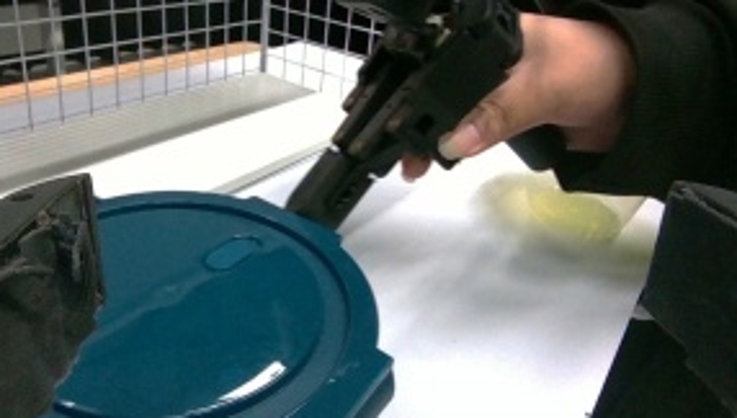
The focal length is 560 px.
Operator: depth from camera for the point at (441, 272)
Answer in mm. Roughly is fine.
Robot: 354 millimetres
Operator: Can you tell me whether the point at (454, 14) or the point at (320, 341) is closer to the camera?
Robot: the point at (320, 341)
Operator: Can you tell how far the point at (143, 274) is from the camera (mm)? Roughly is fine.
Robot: 201 millimetres
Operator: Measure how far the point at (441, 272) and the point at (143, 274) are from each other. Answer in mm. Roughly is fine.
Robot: 199 millimetres
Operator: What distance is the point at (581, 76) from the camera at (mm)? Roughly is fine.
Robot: 273 millimetres
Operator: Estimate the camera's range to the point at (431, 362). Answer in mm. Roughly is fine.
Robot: 286 millimetres
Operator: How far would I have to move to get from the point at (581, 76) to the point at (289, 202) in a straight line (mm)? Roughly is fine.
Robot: 153 millimetres
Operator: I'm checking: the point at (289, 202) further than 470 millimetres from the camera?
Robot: no
